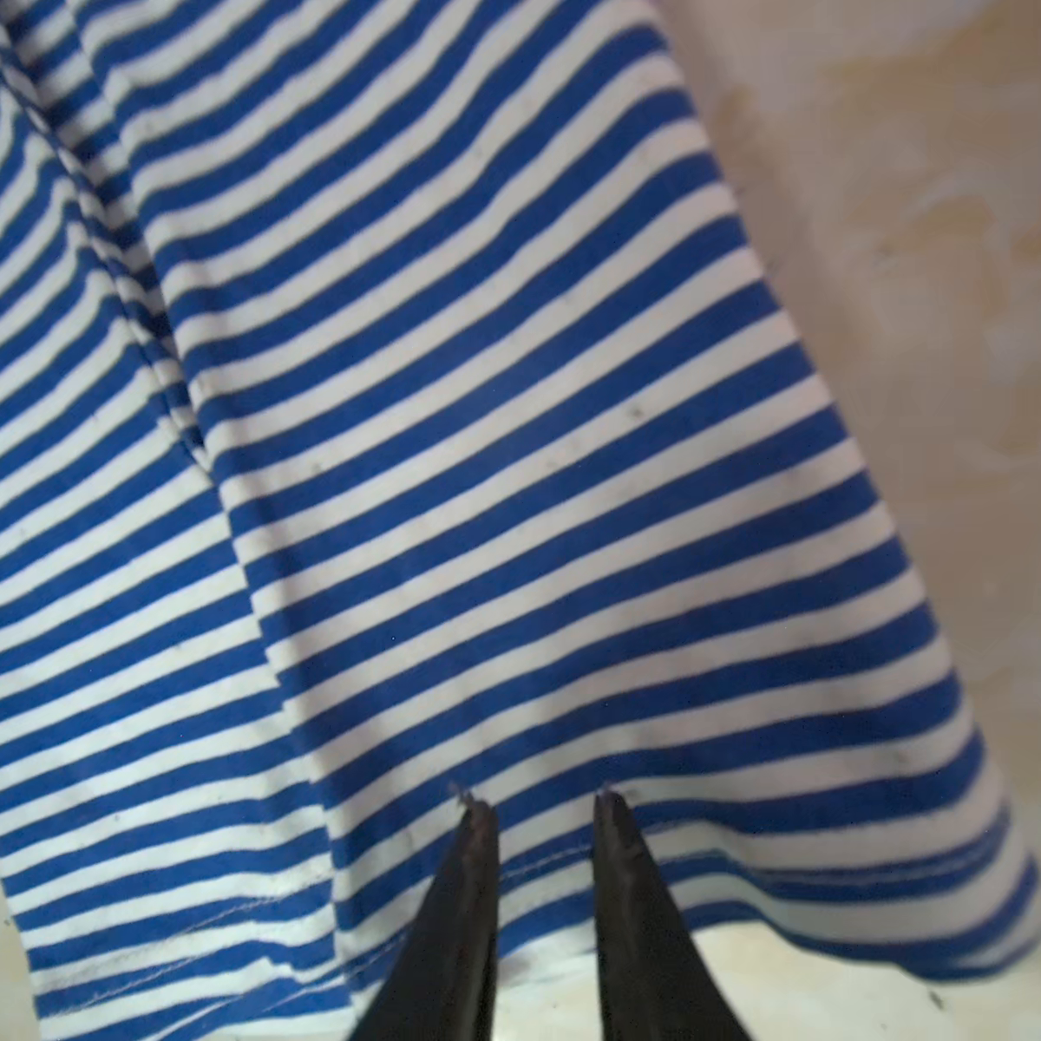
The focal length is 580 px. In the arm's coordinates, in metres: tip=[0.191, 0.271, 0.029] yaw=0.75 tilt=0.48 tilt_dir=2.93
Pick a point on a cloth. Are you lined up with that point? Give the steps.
Cloth: at (349, 457)
Where the gripper would land: (559, 789)
Error right in the picture ≈ -0.037 m
Error up in the picture ≈ 0.057 m
Picture right, in the arm's axes = (cos(yaw), sin(yaw)) = (cos(0.75), sin(0.75)) = (0.732, 0.682)
Picture up, in the arm's axes = (-sin(yaw), cos(yaw)) = (-0.682, 0.732)
Move = error right × picture right + error up × picture up = -0.037 × (0.732, 0.682) + 0.057 × (-0.682, 0.732) = (-0.066, 0.016) m
Goal = tip + move = (0.191, 0.271) + (-0.066, 0.016) = (0.125, 0.287) m
Distance to move = √((-0.066)² + 0.016²) = 0.068 m
Lined up (within 0.02 m)? 0.068 ≥ 0.02, so no
